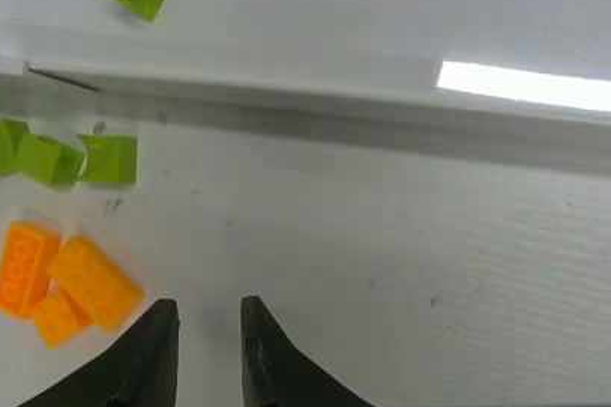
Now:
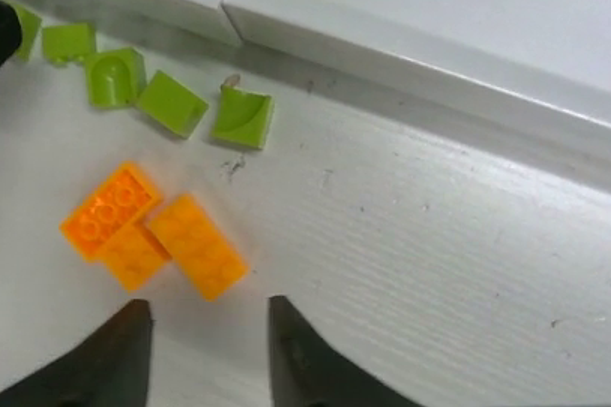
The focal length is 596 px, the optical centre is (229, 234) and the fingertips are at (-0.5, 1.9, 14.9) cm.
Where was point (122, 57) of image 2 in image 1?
out of view
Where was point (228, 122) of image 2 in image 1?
[93, 166]
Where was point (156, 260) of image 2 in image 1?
[60, 302]
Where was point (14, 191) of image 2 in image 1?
out of view
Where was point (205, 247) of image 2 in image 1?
[95, 282]
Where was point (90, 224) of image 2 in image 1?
[7, 283]
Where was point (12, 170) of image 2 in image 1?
out of view
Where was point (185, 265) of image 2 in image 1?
[83, 302]
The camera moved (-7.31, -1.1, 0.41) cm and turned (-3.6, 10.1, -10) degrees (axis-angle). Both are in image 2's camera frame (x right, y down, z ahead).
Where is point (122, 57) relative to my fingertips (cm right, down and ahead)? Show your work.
In image 1: out of view, so can't triangulate
Depth ≈ 18.2 cm
Right of the camera = (x − centre x) × depth / focal length = (122 − 229) × 18.2 / 596 = -3.3 cm
Down from the camera = (y − centre y) × depth / focal length = (57 − 234) × 18.2 / 596 = -5.4 cm
Offset = (right, down, depth) − fingertips = (-3.3, -5.4, 18.2) − (-0.5, 1.9, 14.9) = (-2.8, -7.3, 3.3) cm
Between the fingers? no
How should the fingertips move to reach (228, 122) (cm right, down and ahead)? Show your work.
In image 1: (93, 166)
Lens distortion: small
With the camera's turn undone = (93, 166) rotated by (3.6, -10.1, 10) degrees = (-6, 89)
Parallax in x = -6 − 228 = -234 px
Pixels from centre = -6 − 229 = -235 px
Depth = (focal length × move right − pixels from centre × move ahead) / parallax = (596 × (-7.31) − (-235) × 0.41) / (-234) = (-4356.76 − (-96.35)) / (-234) = -4260.41 / (-234) = 18.2 cm
Right of the camera = (x − centre x) × depth / focal length = (228 − 229) × 18.2 / 596 = 0.0 cm
Down from the camera = (y − centre y) × depth / focal length = (122 − 234) × 18.2 / 596 = -3.4 cm
Offset = (right, down, depth) − fingertips = (0.0, -3.4, 18.2) − (-0.5, 1.9, 14.9) = (0.5, -5.3, 3.3) cm
Between the fingers? no
